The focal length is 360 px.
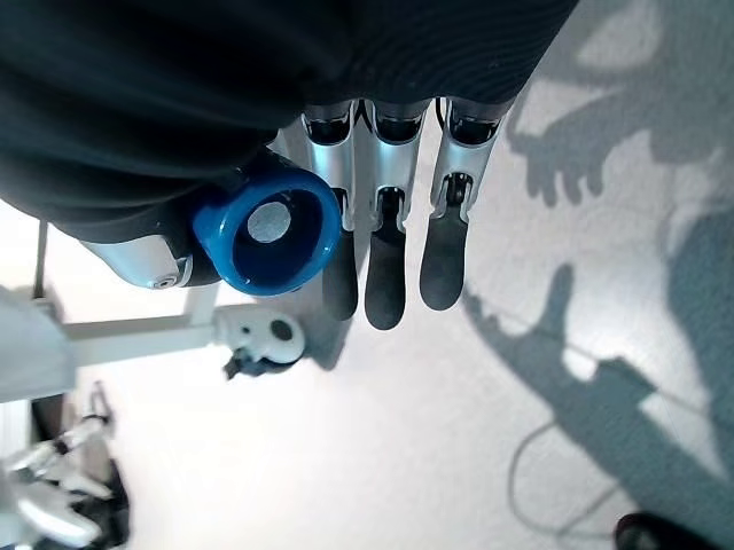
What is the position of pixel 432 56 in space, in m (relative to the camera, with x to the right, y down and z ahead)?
(0.016, -0.044, 0.069)

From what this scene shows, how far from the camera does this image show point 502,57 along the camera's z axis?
0.074 metres

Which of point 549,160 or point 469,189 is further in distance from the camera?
point 549,160

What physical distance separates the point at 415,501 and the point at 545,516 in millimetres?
174

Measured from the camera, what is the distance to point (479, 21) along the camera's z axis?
64mm

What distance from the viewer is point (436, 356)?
1.604 ft

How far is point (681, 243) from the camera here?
13.18 inches

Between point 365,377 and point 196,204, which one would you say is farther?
point 365,377

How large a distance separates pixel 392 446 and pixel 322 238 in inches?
20.43

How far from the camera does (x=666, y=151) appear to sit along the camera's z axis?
0.336m

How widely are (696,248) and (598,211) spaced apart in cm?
8.7

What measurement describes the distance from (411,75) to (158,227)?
5.9 centimetres

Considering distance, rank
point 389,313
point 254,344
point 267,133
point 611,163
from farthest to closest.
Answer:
1. point 254,344
2. point 611,163
3. point 389,313
4. point 267,133

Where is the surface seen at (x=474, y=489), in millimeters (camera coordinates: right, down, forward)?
(163, 259, 474)

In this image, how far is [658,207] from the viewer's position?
1.124 feet

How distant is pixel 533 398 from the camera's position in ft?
1.386

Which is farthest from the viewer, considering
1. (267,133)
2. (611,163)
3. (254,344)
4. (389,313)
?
(254,344)

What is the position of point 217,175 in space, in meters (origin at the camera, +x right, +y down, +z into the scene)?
(-0.022, -0.019, 0.060)

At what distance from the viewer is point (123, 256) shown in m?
0.083

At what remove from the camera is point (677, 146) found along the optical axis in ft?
1.087

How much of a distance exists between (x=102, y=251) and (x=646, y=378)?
0.459 m

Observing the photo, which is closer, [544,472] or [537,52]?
[537,52]

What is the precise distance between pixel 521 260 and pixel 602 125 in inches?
5.99
